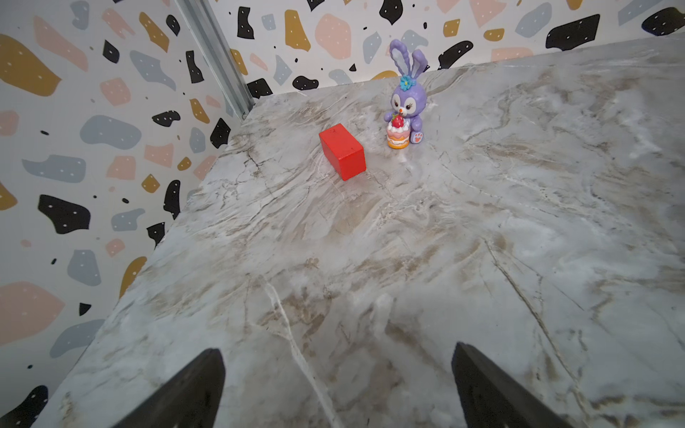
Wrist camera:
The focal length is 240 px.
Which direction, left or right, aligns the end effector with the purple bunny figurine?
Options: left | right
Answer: right
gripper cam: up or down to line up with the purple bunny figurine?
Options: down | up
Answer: up
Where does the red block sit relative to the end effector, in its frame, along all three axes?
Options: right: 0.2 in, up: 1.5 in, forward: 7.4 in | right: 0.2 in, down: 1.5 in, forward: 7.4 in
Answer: right: 0.2 in, up: 1.5 in, forward: 7.4 in
